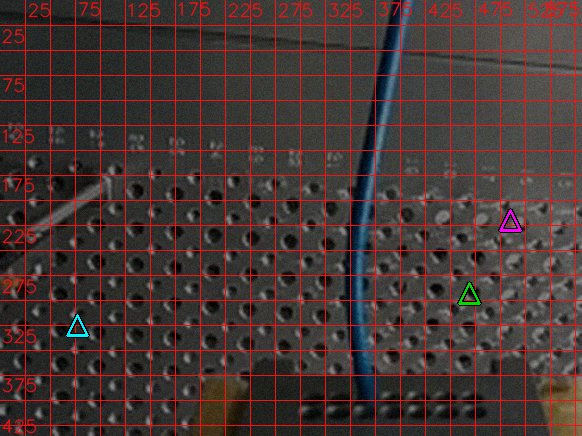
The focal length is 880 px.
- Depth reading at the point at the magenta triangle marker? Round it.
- 45 cm
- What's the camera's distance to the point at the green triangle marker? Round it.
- 47 cm
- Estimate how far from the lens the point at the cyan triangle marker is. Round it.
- 49 cm
